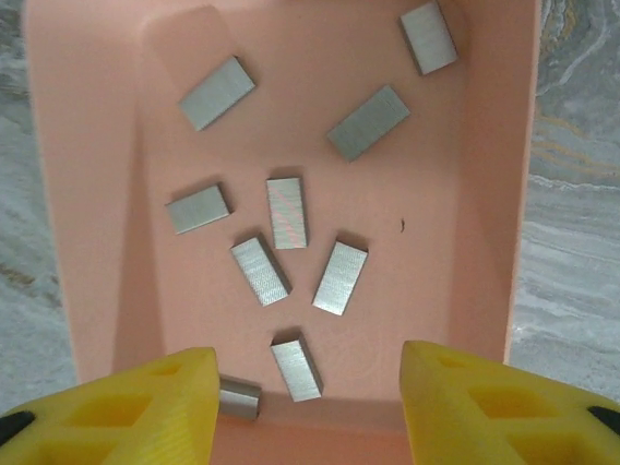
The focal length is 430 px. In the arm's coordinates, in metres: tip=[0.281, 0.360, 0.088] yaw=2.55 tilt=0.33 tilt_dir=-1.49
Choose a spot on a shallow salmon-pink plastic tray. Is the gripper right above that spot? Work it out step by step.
Shallow salmon-pink plastic tray: pixel (130, 22)
Going straight down, the gripper lands at: (344, 267)
Gap right in the image ≈ -0.076 m
Gap up in the image ≈ 0.088 m
Image right, in the arm's axes = (cos(yaw), sin(yaw)) = (cos(2.55), sin(2.55)) = (-0.830, 0.558)
Image up, in the arm's axes = (-sin(yaw), cos(yaw)) = (-0.558, -0.830)
Move = gap right · image right + gap up · image up = -0.076 · (-0.830, 0.558) + 0.088 · (-0.558, -0.830) = (0.014, -0.115) m
Goal = tip + move = (0.281, 0.360) + (0.014, -0.115) = (0.295, 0.245) m
Length of the move = √(0.014² + (-0.115)²) = 0.116 m
Lined up (within 0.02 m)? 0.116 ≥ 0.02, so no
